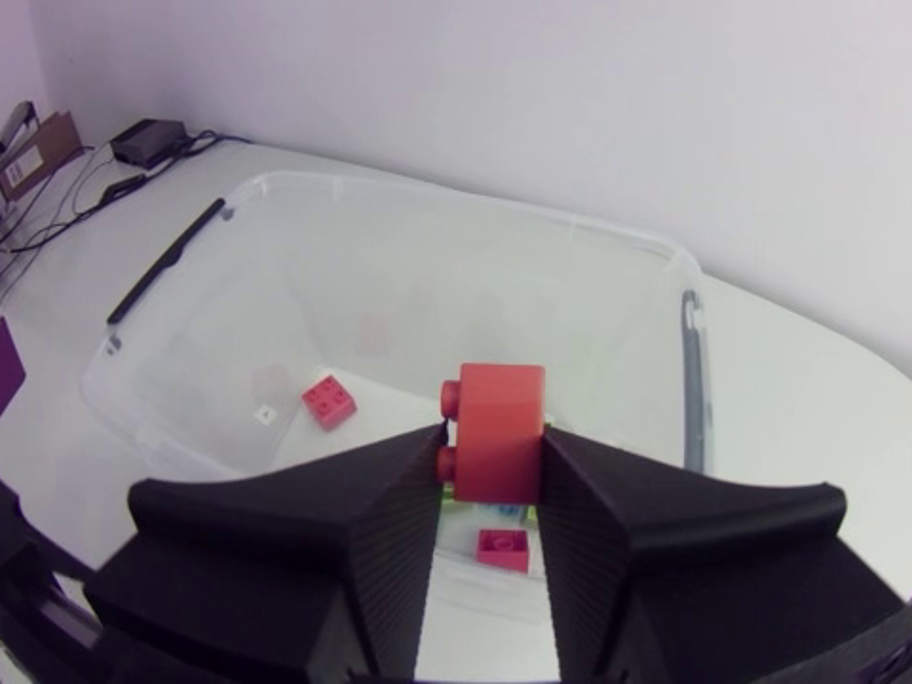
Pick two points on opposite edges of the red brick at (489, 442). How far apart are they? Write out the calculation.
Real size: about 3.1 cm
Edge pixels: (485, 502), (495, 365)
Apparent size = sqrt((495 - 485)^2 + (502 - 365)^2) = 137 px
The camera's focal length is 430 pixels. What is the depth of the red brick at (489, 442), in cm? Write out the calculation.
Depth = focal length * real size / apparent size = 430 * 3.1 / 137 = 9.7 cm
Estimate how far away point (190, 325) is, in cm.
21.3
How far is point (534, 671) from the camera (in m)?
0.21
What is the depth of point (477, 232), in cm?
24.1
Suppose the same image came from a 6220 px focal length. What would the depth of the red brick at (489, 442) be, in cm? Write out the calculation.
Depth = focal length * real size / apparent size = 6220 * 3.1 / 137 = 140.7 cm
